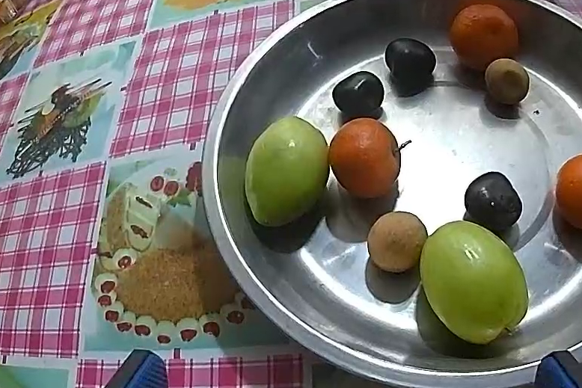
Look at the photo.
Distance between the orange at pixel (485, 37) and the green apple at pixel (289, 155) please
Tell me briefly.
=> Approximately 5.1 in.
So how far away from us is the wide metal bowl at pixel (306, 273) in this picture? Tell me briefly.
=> Looks like 8.3 in.
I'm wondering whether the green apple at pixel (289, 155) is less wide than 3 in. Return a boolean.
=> True
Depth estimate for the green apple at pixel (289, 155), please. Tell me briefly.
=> That's 8.0 in.
